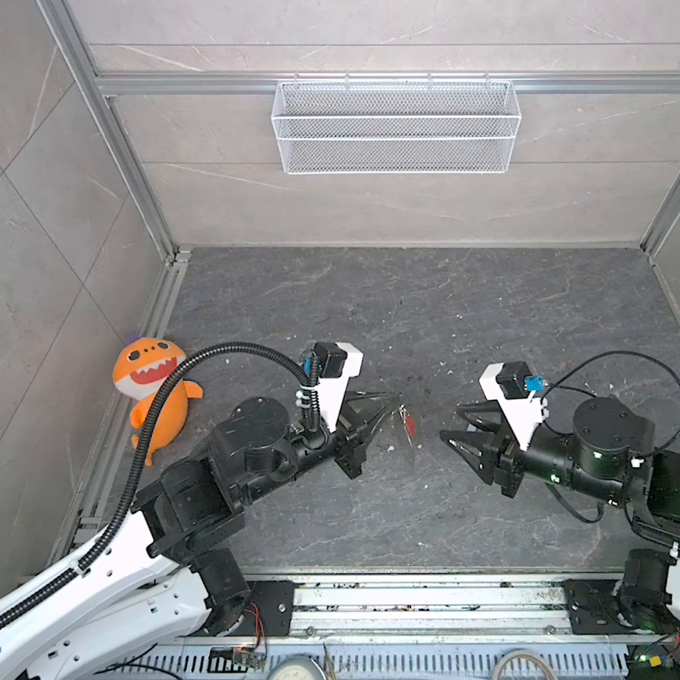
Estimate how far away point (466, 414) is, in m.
0.64
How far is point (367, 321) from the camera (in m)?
1.09
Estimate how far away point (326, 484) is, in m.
0.87
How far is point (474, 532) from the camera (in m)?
0.82
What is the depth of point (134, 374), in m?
0.91
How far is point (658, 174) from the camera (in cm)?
111.0
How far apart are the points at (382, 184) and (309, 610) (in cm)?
81.2
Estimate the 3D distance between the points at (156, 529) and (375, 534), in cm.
43.9
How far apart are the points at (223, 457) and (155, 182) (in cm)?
87.4
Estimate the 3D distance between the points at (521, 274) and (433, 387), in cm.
37.5
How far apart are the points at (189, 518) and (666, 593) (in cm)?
58.0
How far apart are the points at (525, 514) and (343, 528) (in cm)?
30.2
